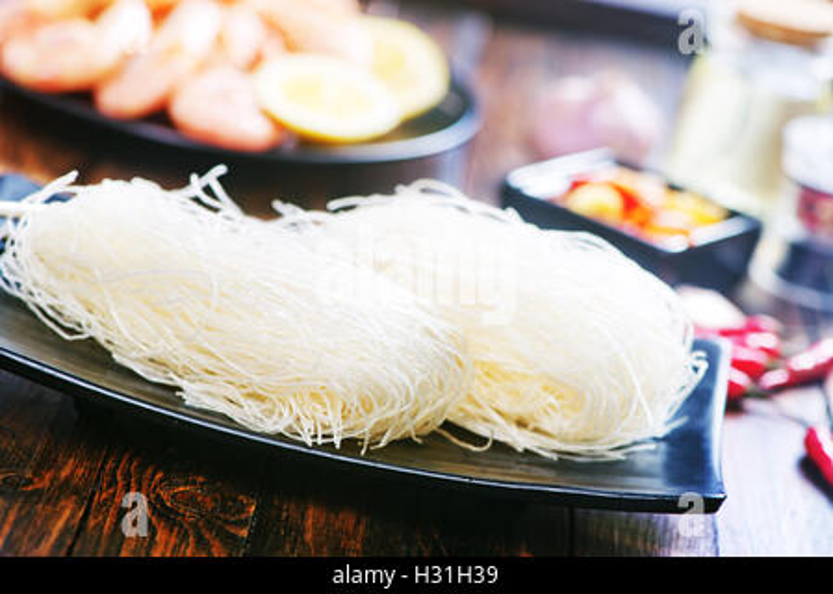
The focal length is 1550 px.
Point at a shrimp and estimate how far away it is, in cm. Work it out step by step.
Location: (223, 112)
Opposite edges: (177, 90), (282, 140)
Span in the image = sqrt((282 - 177)**2 + (140 - 90)**2) = 116 px
Actual span ~ 4.1 cm
Depth = focal length * actual span / span in the image = 1550 * 4.1 / 116 = 54.8 cm
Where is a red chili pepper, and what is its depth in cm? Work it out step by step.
Location: (759, 342)
Opposite edges: (724, 336), (780, 346)
Span in the image = sqrt((780 - 724)**2 + (346 - 336)**2) = 57 px
Actual span ~ 1.9 cm
Depth = focal length * actual span / span in the image = 1550 * 1.9 / 57 = 51.7 cm
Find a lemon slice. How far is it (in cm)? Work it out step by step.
Location: (325, 99)
Opposite edges: (256, 78), (399, 119)
Span in the image = sqrt((399 - 256)**2 + (119 - 78)**2) = 149 px
Actual span ~ 5.4 cm
Depth = focal length * actual span / span in the image = 1550 * 5.4 / 149 = 56.2 cm
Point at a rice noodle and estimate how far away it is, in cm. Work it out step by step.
Location: (529, 320)
Opposite edges: (277, 205), (678, 420)
Span in the image = sqrt((678 - 277)**2 + (420 - 205)**2) = 455 px
Actual span ~ 12.6 cm
Depth = focal length * actual span / span in the image = 1550 * 12.6 / 455 = 42.9 cm
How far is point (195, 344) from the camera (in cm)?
41.4
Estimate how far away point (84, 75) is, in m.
0.544
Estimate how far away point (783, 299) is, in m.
0.578
